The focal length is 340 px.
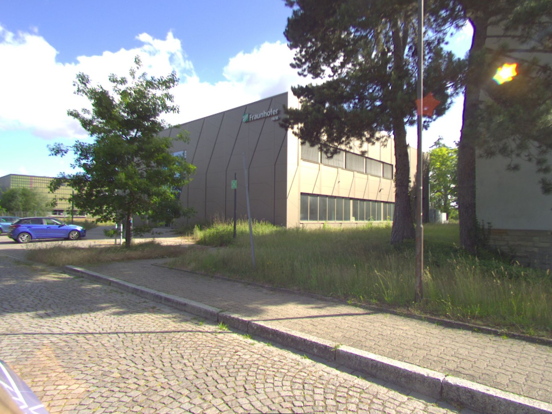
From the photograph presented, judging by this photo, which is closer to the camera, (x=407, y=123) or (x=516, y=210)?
(x=407, y=123)

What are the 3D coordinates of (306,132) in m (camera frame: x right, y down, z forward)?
(1.01, -2.39, 11.31)

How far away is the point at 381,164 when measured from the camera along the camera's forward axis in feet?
117

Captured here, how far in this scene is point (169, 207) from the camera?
13631 mm

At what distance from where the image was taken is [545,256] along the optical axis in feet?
46.9

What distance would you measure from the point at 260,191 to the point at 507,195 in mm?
15701

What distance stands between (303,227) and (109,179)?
12985 millimetres

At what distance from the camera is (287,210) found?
79.2 feet

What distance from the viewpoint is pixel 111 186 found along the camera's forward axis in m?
12.0

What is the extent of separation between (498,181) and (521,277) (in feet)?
33.0

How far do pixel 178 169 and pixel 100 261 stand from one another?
4576 mm

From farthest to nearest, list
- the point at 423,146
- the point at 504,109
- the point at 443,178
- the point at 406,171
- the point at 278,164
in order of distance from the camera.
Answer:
the point at 443,178
the point at 278,164
the point at 406,171
the point at 504,109
the point at 423,146

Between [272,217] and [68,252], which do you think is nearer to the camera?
[68,252]

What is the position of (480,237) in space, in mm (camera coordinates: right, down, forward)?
(7824, 1120, 13044)

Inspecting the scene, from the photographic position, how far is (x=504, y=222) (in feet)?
50.4

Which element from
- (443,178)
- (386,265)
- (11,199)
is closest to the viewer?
(386,265)

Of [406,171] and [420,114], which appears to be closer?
[420,114]

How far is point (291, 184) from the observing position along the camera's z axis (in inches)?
960

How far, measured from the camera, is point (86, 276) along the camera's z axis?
892 centimetres

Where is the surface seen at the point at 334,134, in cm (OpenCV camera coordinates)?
(181, -216, 1055)

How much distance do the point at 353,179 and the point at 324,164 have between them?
475 centimetres

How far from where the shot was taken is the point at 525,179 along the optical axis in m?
14.9

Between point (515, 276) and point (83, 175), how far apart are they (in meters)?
12.9
